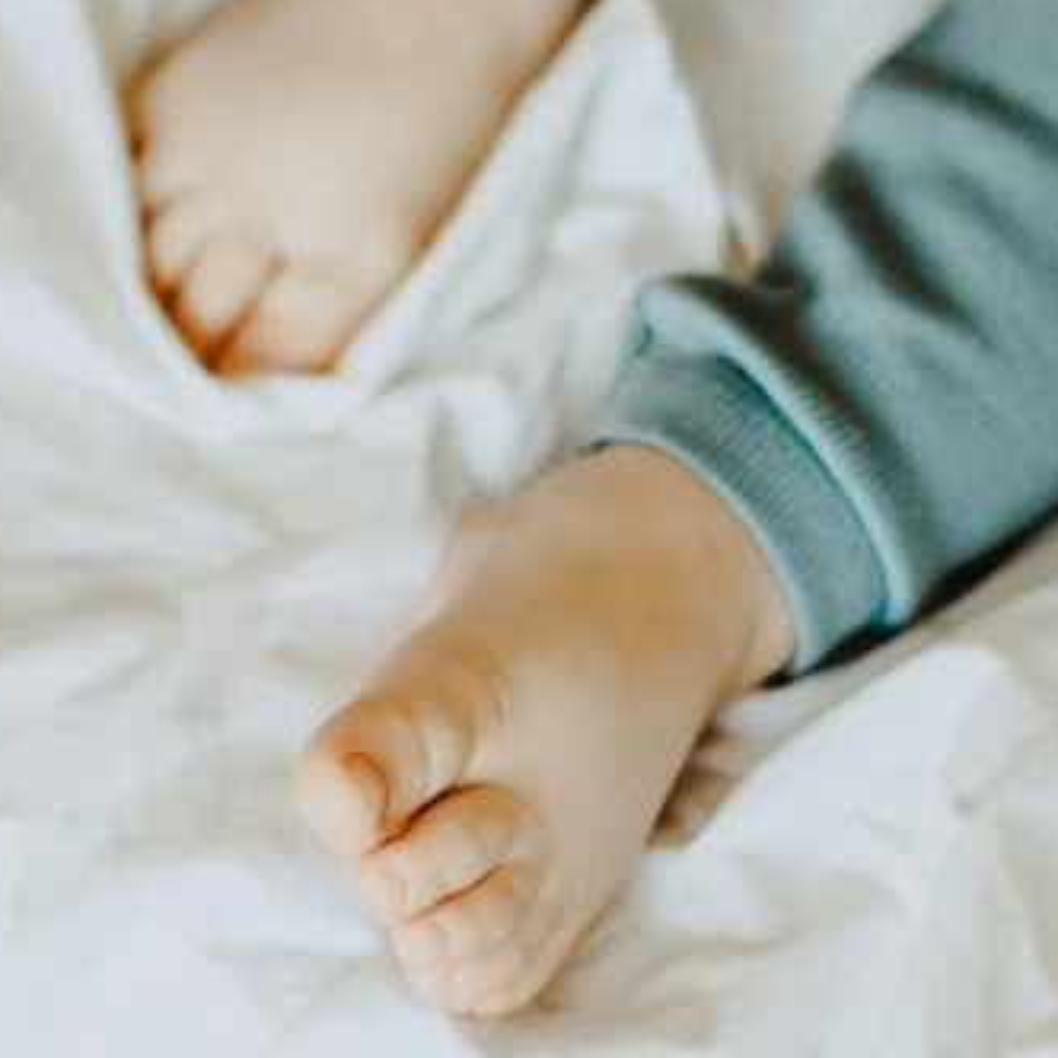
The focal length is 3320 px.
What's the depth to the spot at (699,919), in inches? 20.4 in
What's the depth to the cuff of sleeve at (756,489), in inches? 21.4 in
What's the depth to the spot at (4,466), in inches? 21.5 in
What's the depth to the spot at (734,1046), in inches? 19.4 in
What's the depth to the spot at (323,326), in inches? 23.0 in
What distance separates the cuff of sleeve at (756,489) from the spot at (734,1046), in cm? 9.8 cm
